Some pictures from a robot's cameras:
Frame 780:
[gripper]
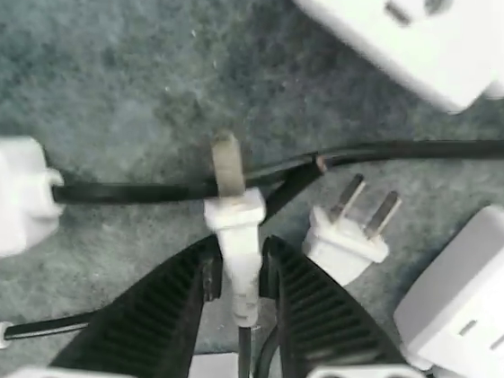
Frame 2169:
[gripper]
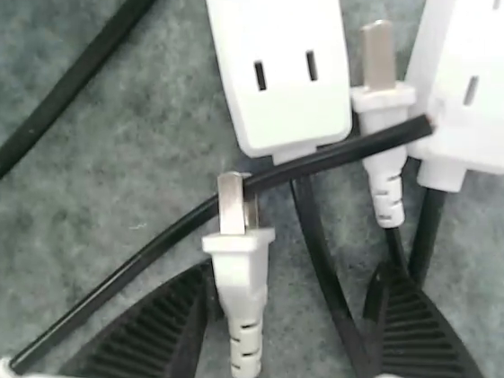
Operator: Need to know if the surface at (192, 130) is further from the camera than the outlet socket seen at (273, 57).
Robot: Yep.
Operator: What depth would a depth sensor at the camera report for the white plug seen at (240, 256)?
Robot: 10.6 cm.
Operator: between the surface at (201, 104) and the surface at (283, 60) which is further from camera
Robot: The surface at (201, 104).
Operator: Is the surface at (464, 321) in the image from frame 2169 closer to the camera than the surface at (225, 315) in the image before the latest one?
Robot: Yep.
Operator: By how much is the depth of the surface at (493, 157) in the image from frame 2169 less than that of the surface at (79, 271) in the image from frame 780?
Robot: 3.4 cm.
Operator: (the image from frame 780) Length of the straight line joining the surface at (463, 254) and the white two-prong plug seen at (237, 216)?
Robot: 6.6 cm.
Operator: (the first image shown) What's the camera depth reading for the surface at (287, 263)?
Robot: 11.2 cm.
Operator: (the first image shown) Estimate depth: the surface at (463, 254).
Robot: 11.6 cm.
